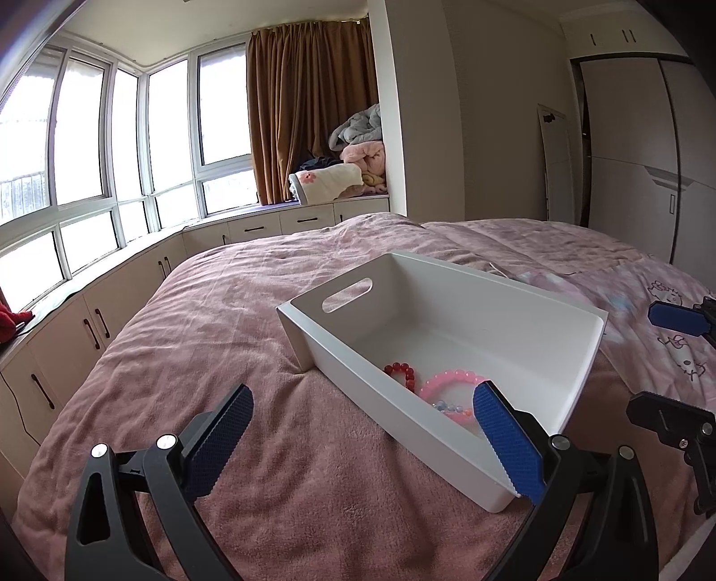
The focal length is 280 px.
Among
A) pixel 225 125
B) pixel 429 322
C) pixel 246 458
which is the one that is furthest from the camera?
pixel 225 125

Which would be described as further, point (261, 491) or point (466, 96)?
point (466, 96)

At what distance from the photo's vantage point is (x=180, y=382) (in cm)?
31.0

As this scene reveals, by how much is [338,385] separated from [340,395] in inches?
0.47

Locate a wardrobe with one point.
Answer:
[645,178]

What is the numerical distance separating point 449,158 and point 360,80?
121.3 centimetres

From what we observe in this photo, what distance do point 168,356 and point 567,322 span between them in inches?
20.49

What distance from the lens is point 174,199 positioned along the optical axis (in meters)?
1.964

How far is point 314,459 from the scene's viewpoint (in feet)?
0.740

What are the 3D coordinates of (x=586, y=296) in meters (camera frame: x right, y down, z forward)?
(0.380, -0.021, 0.348)

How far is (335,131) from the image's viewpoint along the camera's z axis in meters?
1.794

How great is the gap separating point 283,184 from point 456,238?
165.6 centimetres

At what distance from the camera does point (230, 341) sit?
39.1 cm

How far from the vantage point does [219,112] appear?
1698 mm

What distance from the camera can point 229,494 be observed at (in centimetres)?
18.5

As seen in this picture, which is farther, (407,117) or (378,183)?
(378,183)

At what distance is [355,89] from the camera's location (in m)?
1.769

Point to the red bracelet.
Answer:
(403, 368)

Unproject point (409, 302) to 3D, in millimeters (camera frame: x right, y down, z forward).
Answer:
(69, -8, 391)
